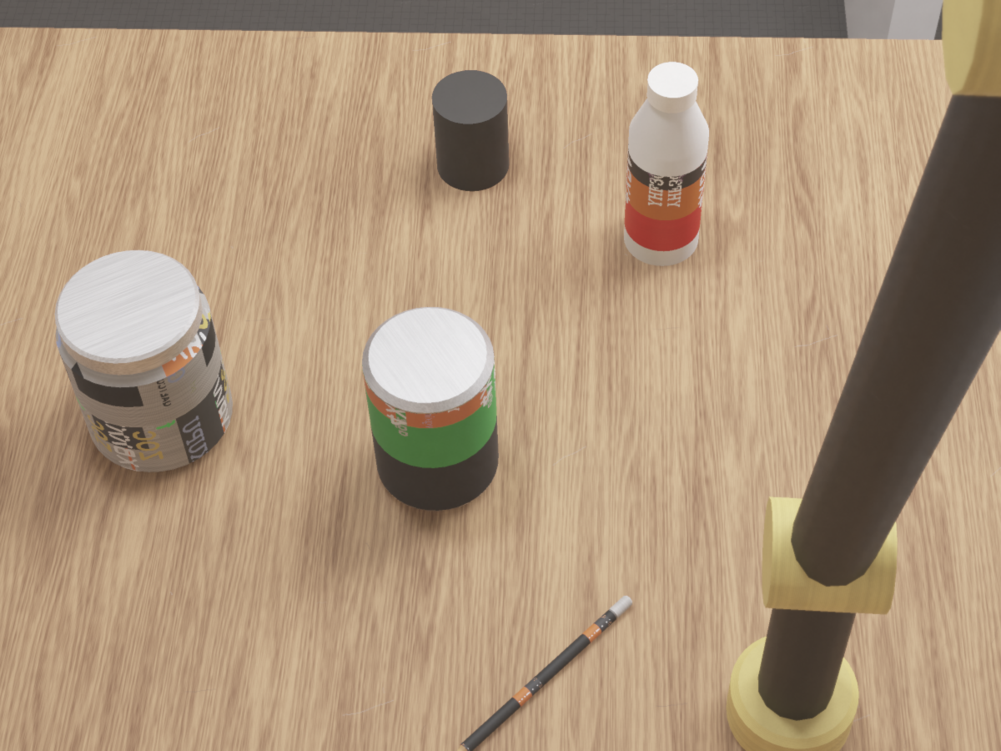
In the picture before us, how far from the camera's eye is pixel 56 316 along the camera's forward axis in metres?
1.004

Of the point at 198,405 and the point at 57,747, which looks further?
the point at 198,405

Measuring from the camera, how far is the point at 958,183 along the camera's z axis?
469mm

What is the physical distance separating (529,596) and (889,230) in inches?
14.34

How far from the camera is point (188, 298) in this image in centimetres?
100.8

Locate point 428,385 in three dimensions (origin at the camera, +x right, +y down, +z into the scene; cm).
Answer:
(-4.0, 0.6, 97.3)

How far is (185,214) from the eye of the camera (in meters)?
1.198

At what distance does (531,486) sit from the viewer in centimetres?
106.3

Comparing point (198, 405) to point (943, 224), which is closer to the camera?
point (943, 224)

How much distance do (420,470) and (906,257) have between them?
522 mm

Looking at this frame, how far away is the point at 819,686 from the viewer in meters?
0.901

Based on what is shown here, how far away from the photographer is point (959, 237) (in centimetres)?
48.8

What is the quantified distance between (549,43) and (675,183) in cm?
23.7

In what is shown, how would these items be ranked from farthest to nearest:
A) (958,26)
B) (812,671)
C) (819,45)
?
1. (819,45)
2. (812,671)
3. (958,26)

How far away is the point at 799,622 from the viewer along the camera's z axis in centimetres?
85.0

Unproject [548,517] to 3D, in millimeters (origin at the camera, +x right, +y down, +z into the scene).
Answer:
(28, 84, 1049)

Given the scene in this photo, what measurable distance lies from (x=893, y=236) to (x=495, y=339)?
27.6cm
